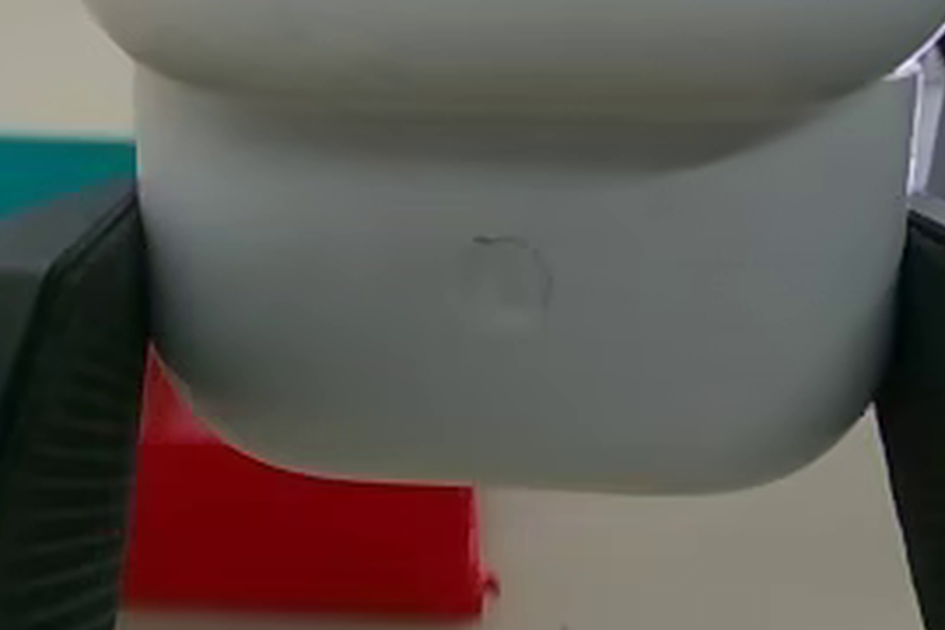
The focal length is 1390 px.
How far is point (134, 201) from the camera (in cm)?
9.5
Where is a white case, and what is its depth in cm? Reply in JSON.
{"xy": [519, 103], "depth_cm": 8.1}
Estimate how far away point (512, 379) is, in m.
0.09
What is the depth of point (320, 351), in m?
0.09
